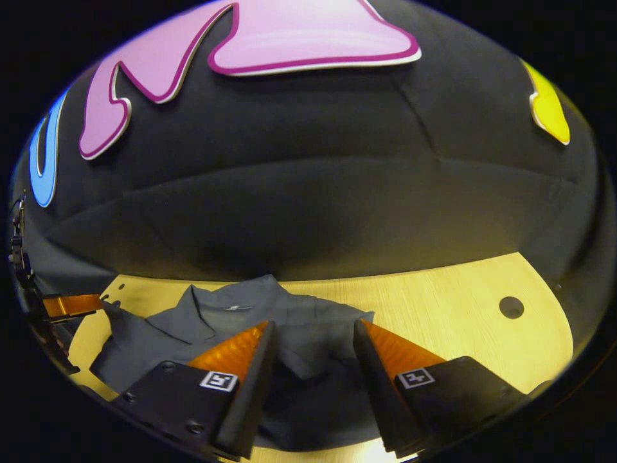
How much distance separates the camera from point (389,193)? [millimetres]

197 millimetres

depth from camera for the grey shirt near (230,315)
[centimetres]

28.9 centimetres

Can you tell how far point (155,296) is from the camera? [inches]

13.7 inches

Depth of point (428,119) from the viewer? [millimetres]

131 millimetres

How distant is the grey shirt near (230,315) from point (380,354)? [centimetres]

27.1 centimetres

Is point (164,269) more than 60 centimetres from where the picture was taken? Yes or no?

no

